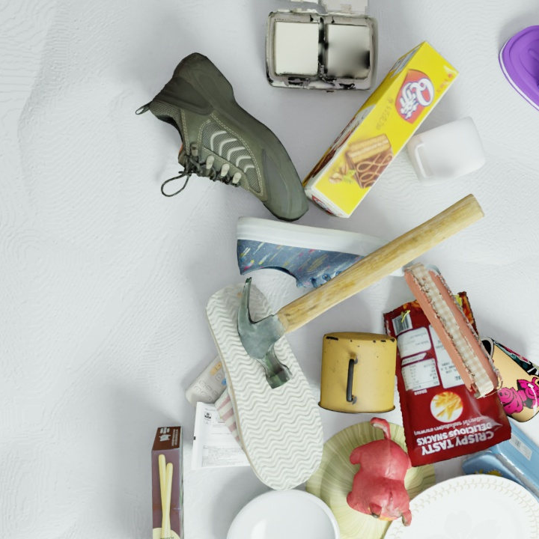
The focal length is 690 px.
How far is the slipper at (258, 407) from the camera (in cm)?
86.9
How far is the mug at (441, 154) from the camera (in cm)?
89.5
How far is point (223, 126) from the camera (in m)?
0.785
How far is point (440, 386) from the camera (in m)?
0.858
